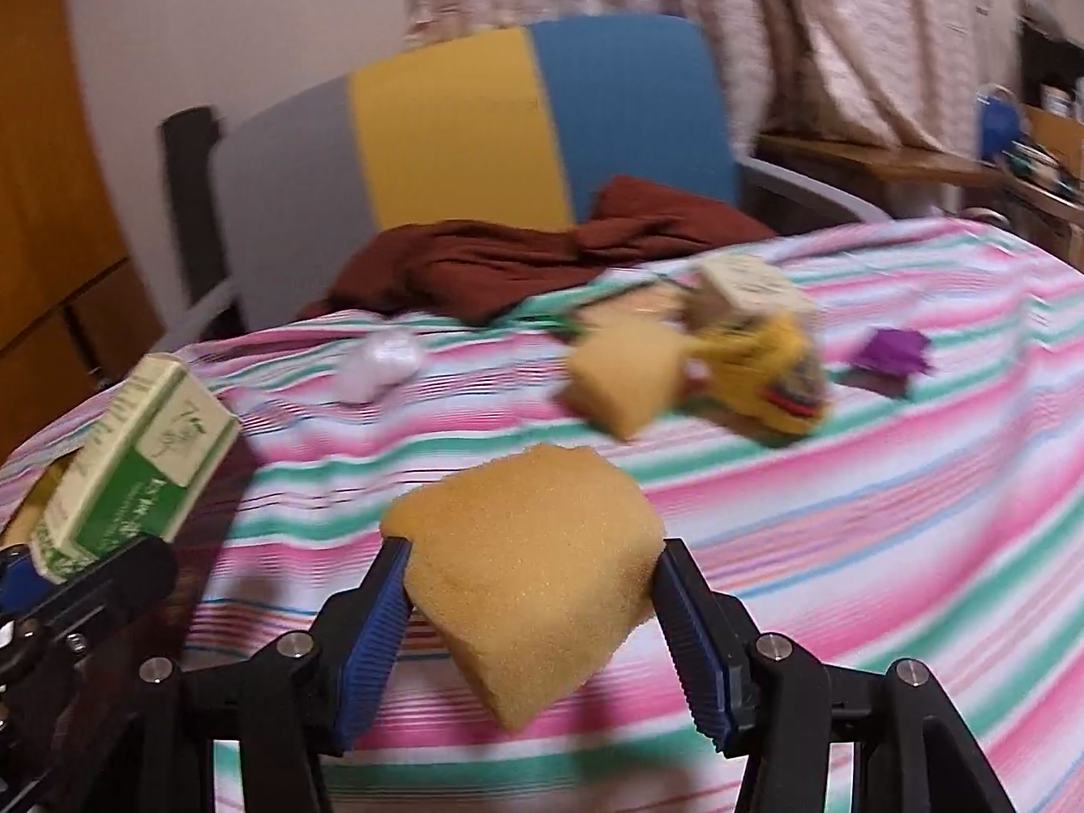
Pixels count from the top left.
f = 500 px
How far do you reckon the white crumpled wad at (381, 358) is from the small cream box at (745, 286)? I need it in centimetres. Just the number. 24.5
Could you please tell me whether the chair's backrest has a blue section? Yes, it does.
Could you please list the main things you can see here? Gripper, sponges, cartons, yellow wrapper, purple scrap, white wad, striped cloth, chair, brown fabric, curtain.
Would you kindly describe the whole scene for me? A black gripper with blue pads is over a surface covered by a striped cloth, with a yellowish foam piece between its jaws. Several small items, including a yellow wrapper and a purple scrap, lie further back, and a green and cream carton is at the left. Behind them are a chair with grey, yellow and blue panels, some reddish-brown fabric and a patterned curtain.
